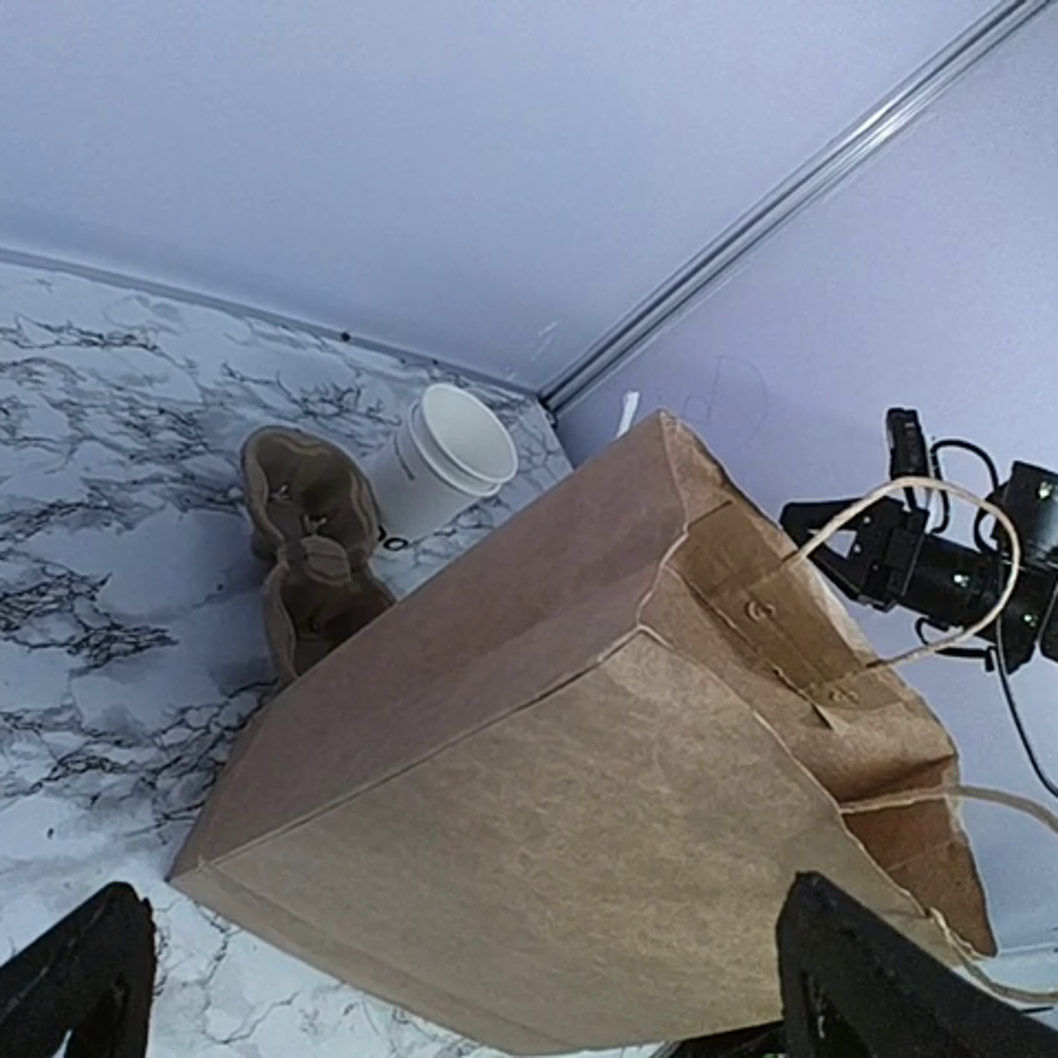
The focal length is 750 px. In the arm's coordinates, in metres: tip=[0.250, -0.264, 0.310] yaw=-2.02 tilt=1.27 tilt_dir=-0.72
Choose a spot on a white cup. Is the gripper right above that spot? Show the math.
White cup: at (450, 457)
Going straight down, the gripper lands at: (45, 997)
Error right in the image: about 0.141 m
Error up in the image: about 0.352 m
Image right, in the arm's axes = (cos(yaw), sin(yaw)) = (cos(-2.02), sin(-2.02)) = (-0.434, -0.901)
Image up, in the arm's axes = (-sin(yaw), cos(yaw)) = (0.901, -0.434)
Move = error right * image right + error up * image up = 0.141 * (-0.434, -0.901) + 0.352 * (0.901, -0.434) = (0.256, -0.280) m
New position = tip + move = (0.250, -0.264) + (0.256, -0.280) = (0.506, -0.544) m
Distance to move = sqrt(0.256^2 + (-0.280)^2) = 0.379 m
Lined up (within 0.02 m)? 0.379 >= 0.02, so no
